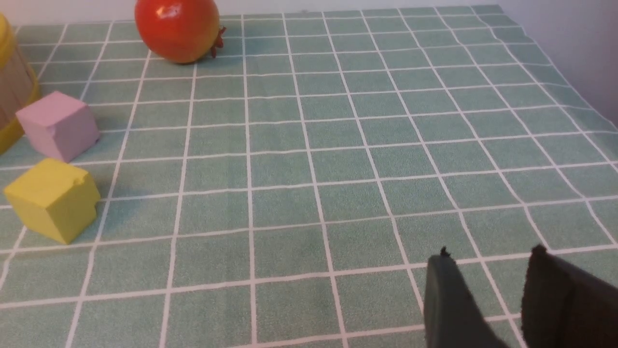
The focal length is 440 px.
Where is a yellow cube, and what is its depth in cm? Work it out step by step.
Pixel: (52, 195)
Opposite edges: (25, 225), (90, 174)
Size in the image = √((90 − 25)² + (225 − 174)²) = 83 px
Actual size ≈ 5.2 cm
Distance from the camera = focal length × actual size ÷ size in the image = 440 × 5.2 ÷ 83 = 27.6 cm
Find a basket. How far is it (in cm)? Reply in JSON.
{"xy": [20, 91], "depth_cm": 35.1}
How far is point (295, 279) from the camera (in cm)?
26.6
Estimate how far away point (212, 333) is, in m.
0.239
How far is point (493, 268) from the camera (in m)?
0.276
